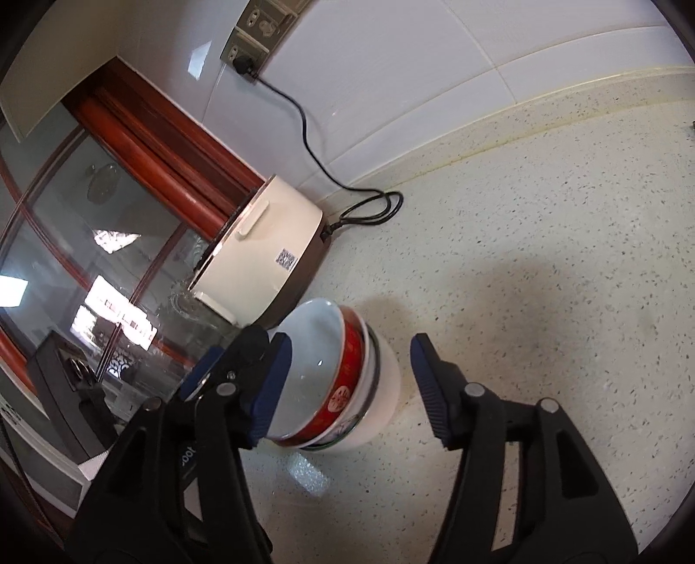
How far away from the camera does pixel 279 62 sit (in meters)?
0.304

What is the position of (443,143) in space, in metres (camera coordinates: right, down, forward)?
(0.128, -0.179, 0.321)

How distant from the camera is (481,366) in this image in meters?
0.155

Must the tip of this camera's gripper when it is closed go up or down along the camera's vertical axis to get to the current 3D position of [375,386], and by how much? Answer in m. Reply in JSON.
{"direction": "down", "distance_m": 0.029}

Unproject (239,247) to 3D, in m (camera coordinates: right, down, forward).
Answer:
(-0.161, -0.036, 0.358)

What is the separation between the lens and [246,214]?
36.4cm

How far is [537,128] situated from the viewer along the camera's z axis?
22.7cm

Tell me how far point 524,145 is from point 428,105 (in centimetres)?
13.6

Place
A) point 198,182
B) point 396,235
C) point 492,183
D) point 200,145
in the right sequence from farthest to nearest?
point 198,182 > point 200,145 > point 396,235 > point 492,183

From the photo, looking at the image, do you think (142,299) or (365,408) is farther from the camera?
(142,299)

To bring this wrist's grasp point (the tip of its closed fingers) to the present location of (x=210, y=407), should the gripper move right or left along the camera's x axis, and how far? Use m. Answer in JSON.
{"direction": "left", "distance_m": 0.043}

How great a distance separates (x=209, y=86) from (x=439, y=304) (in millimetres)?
565

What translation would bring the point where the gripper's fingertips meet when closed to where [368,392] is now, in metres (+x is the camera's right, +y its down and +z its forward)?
(0.008, 0.031, 0.009)

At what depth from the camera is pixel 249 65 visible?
307mm

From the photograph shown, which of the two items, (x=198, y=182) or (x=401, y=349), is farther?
(x=198, y=182)

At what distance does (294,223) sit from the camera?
0.412 m

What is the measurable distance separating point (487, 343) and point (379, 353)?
0.077 metres

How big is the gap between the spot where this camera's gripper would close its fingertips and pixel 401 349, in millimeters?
103

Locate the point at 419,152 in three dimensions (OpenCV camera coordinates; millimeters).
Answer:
(101, -177, 354)

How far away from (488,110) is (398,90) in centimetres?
12.1

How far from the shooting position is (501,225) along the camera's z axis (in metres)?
0.212

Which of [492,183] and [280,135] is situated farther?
[280,135]

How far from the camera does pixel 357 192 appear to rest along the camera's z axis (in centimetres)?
47.9

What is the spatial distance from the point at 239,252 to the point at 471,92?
38.2 centimetres

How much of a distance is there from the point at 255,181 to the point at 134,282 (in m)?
0.404

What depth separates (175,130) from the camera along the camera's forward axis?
46.3 cm

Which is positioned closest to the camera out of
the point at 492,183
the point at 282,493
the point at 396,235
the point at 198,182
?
the point at 282,493
